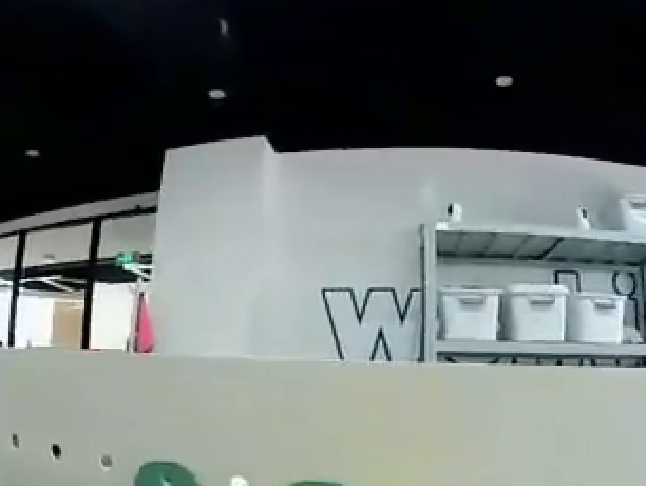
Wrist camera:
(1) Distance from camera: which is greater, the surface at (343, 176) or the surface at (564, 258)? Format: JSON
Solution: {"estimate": "surface at (343, 176)"}
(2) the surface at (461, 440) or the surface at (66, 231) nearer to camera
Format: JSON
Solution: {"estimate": "surface at (461, 440)"}
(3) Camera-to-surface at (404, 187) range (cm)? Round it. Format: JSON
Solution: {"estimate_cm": 276}
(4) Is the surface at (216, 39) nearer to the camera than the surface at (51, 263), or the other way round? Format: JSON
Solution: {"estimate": "surface at (216, 39)"}
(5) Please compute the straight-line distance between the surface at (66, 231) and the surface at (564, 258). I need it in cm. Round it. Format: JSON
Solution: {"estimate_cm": 408}
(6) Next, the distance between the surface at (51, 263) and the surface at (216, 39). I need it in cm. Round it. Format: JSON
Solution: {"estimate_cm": 279}
